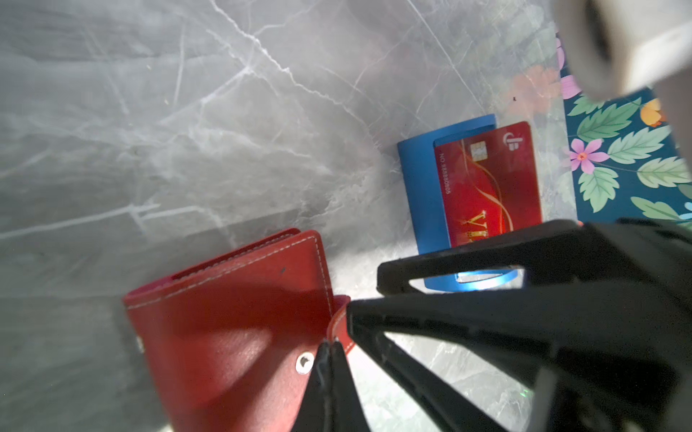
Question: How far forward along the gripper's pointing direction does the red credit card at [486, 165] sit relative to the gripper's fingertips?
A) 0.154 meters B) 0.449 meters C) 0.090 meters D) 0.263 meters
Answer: C

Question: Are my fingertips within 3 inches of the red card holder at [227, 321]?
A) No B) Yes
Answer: B

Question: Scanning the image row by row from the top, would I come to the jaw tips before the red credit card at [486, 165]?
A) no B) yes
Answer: A

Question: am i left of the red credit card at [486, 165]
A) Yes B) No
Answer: A

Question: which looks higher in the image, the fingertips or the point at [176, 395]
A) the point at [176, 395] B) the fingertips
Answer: B

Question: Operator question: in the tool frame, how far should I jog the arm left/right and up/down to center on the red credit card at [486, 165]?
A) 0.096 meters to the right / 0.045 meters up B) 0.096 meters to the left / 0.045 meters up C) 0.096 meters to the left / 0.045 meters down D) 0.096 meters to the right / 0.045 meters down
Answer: A

